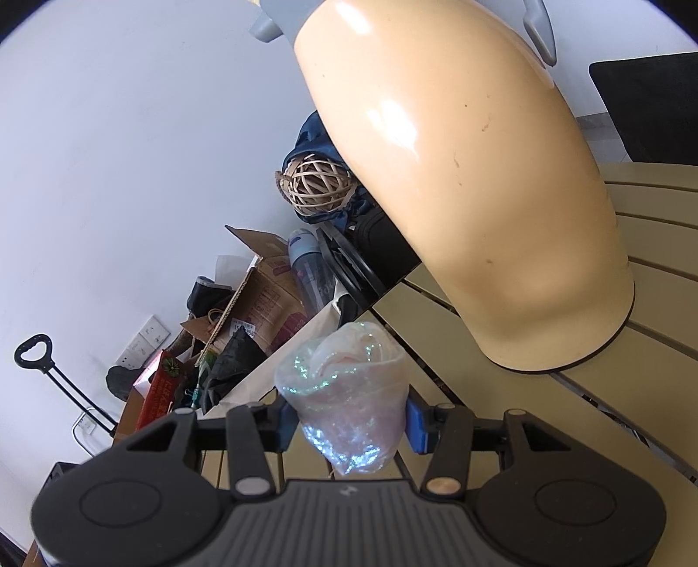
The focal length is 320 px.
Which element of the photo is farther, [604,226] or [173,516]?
[604,226]

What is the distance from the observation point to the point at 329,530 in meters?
0.045

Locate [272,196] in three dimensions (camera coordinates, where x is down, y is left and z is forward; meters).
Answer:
(-0.355, 0.236, 0.913)

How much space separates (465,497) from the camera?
2.14 inches

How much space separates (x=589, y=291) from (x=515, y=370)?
8.1 centimetres

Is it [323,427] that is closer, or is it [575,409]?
[323,427]

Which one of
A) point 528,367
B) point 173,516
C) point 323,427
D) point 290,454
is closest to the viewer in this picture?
point 173,516

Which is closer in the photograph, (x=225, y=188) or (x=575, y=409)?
(x=575, y=409)

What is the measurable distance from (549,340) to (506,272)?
0.175 feet

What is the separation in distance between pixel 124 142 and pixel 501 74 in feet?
3.722

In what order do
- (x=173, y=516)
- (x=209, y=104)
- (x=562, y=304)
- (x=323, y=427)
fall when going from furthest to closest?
(x=209, y=104) → (x=562, y=304) → (x=323, y=427) → (x=173, y=516)

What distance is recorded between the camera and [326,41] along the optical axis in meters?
0.115

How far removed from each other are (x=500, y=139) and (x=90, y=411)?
44.38 inches

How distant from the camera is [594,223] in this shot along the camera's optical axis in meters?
0.126

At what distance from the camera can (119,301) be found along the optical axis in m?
0.897

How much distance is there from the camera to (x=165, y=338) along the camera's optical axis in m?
0.969

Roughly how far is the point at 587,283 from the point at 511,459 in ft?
0.409

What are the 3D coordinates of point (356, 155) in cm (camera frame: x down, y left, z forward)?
(-8.5, -0.3, 15.8)

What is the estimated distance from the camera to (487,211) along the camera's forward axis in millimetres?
133

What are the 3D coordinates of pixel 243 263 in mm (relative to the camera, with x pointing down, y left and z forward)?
(-139, 292, 843)

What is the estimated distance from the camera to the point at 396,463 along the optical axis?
0.205 meters

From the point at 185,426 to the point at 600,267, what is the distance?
197 millimetres

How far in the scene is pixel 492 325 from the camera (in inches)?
7.19
